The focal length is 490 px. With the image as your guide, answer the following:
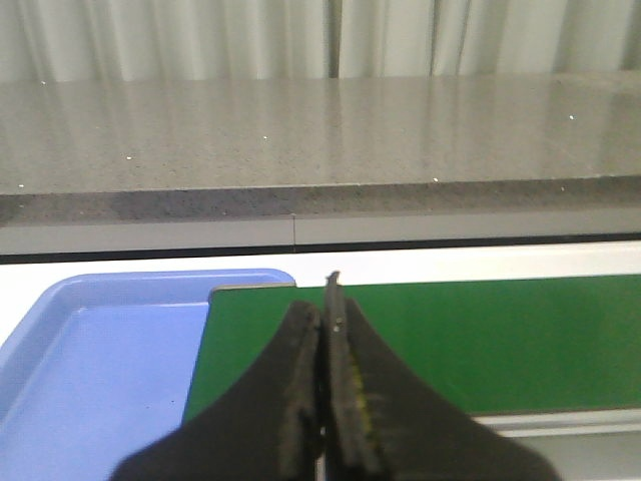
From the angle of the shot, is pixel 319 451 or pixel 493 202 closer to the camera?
pixel 319 451

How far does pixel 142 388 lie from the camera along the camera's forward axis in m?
0.43

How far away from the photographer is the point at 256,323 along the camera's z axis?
0.41 metres

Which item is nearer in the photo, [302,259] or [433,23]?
[302,259]

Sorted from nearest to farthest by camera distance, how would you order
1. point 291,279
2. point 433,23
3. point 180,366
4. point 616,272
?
point 180,366
point 291,279
point 616,272
point 433,23

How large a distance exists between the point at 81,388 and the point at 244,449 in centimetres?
43.5

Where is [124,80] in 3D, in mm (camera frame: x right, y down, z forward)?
(-443, -310, 1114)

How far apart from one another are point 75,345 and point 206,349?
18.3 centimetres

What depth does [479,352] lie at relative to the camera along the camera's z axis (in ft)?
1.21

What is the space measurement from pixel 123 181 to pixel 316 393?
0.57m

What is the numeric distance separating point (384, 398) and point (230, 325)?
346 millimetres

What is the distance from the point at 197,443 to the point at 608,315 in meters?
0.42

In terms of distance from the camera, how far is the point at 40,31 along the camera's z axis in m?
1.05

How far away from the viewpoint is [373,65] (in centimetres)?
110.5

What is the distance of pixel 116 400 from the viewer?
16.48 inches

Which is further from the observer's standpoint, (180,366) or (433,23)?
(433,23)

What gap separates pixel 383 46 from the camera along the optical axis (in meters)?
1.08

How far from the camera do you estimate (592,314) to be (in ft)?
1.32

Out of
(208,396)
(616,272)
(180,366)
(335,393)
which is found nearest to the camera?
(335,393)

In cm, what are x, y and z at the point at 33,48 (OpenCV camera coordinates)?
(-61.9, -36.5, 106.5)

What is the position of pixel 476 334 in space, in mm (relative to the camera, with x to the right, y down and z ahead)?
(122, 91, 388)

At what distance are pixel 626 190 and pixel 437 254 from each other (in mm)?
235

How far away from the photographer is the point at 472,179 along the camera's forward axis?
1.896 ft
